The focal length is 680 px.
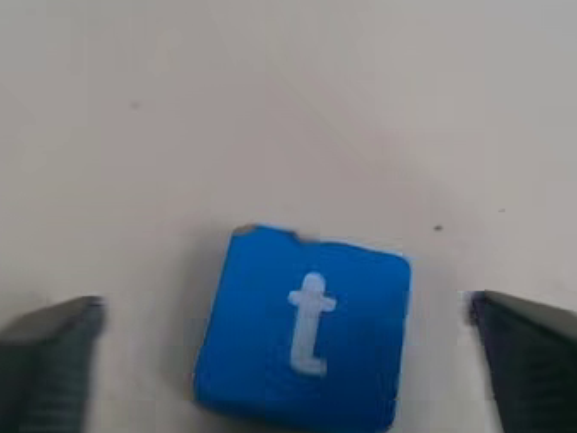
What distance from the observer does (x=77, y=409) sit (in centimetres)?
8.3

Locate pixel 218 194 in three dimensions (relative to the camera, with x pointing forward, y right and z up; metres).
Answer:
(0.134, -0.014, 0.004)

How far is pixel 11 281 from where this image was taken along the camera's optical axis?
11.9cm

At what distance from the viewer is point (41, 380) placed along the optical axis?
70 millimetres

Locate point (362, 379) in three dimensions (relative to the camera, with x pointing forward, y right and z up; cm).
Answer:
(10.4, 1.1, -2.5)

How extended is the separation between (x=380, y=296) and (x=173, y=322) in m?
0.037

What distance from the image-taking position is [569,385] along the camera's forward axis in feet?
0.250

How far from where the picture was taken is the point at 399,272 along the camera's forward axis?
11.3 centimetres

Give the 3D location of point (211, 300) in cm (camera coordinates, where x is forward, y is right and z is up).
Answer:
(12.2, -1.4, -1.5)

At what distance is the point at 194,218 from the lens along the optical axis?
0.130 meters

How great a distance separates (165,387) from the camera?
11.3 centimetres

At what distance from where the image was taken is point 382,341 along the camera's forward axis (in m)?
0.108

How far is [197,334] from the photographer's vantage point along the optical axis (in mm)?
118
